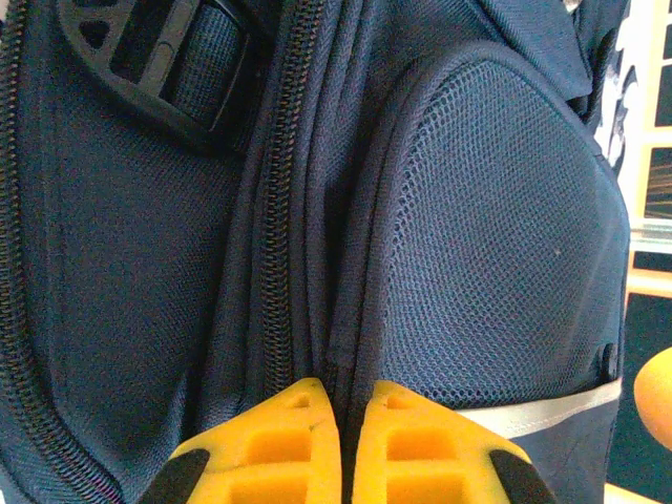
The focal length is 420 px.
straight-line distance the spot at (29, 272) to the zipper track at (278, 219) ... 6 centimetres
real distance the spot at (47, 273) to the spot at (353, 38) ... 9 centimetres
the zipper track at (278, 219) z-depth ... 9 centimetres
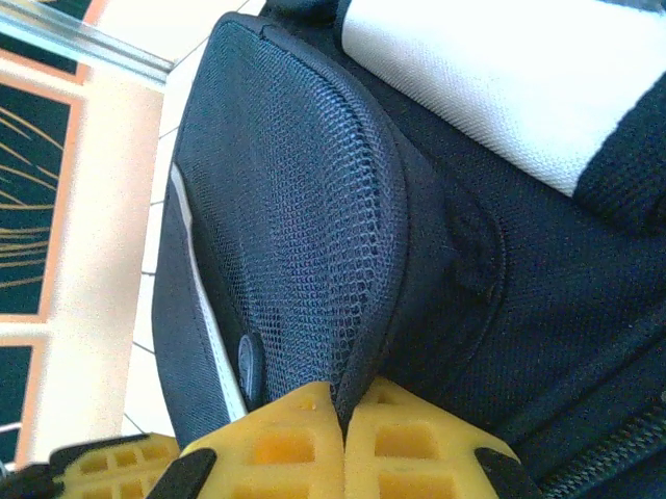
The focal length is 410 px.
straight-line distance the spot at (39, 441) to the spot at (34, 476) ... 52 centimetres
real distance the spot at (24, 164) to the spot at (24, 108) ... 8 centimetres
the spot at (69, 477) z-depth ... 16 centimetres
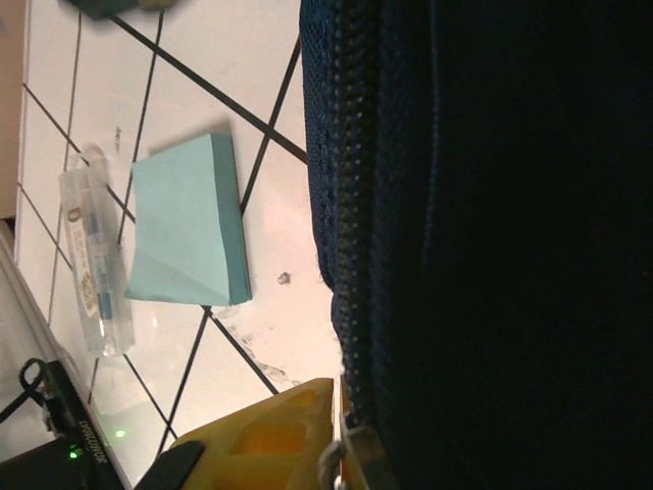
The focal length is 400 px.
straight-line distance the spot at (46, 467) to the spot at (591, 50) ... 43 centimetres
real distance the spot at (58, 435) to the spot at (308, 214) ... 35 centimetres
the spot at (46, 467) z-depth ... 32 centimetres
